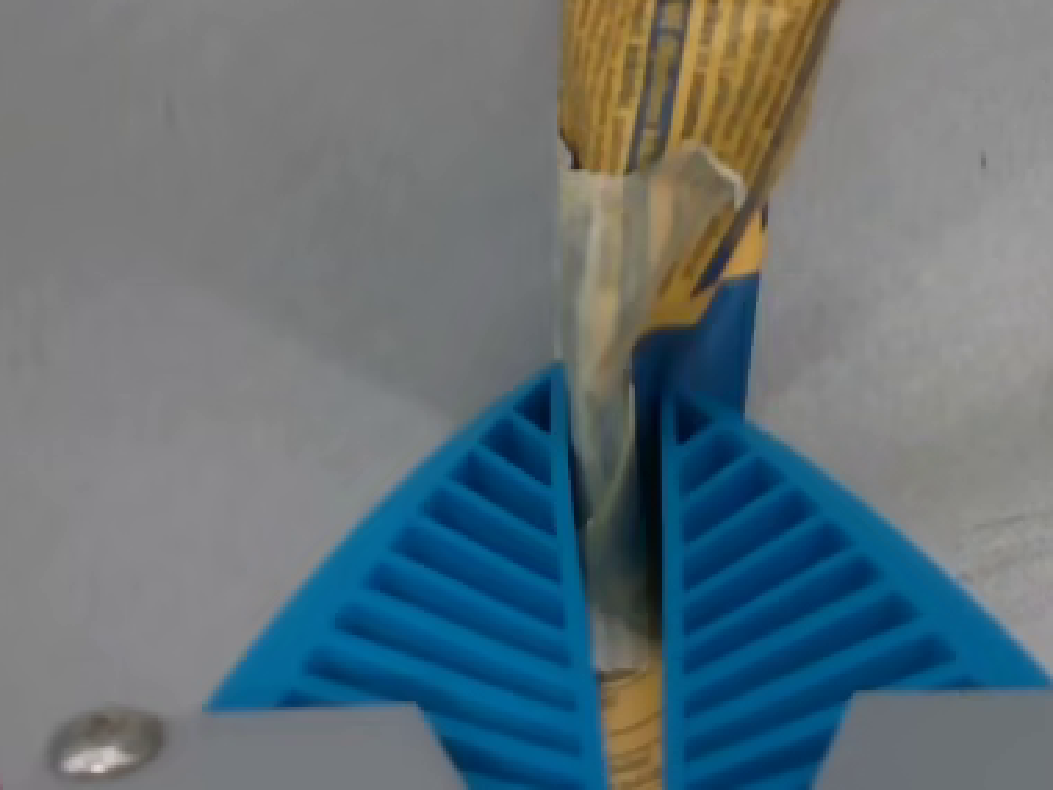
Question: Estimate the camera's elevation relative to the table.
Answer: 19 centimetres

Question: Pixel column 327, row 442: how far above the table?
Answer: 0 centimetres

